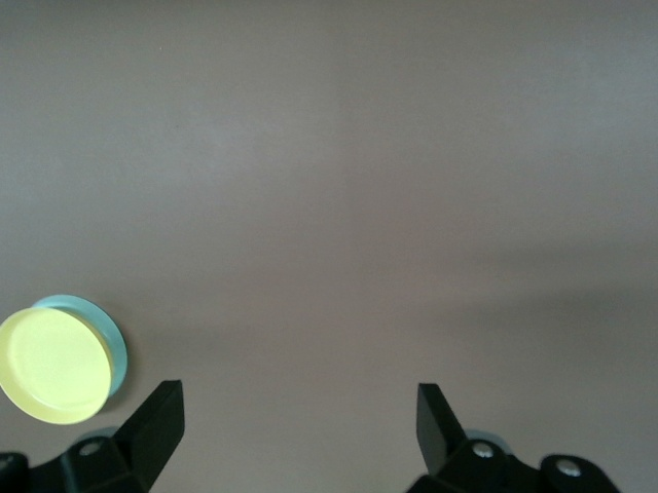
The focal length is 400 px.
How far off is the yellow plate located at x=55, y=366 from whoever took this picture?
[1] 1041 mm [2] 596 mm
2
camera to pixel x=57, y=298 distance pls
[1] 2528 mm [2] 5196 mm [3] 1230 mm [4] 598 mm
4
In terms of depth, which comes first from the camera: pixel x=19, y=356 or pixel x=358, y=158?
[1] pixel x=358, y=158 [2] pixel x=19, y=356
1
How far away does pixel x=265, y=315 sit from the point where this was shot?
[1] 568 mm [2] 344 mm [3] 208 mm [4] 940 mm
1
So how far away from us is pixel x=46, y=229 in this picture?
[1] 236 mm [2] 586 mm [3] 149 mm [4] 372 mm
2
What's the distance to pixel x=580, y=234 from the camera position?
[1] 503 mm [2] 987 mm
1
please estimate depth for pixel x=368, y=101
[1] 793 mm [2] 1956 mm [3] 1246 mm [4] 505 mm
4
